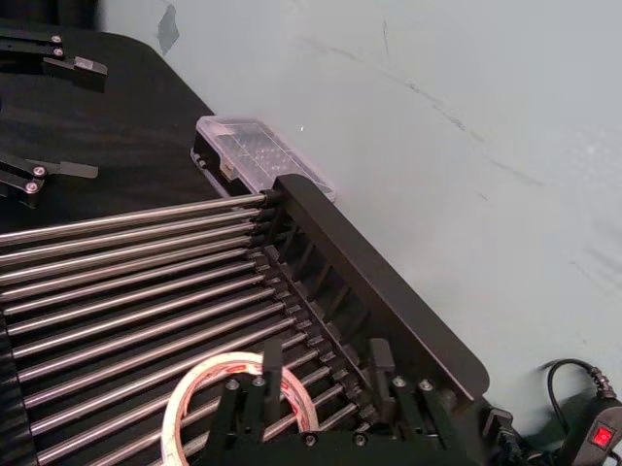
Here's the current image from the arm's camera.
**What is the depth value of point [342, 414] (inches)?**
10.4 in

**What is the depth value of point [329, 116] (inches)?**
15.9 in

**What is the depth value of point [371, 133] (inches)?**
14.5 in

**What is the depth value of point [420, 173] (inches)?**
13.3 in

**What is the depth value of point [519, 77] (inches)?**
10.5 in

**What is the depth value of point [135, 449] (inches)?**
8.1 in

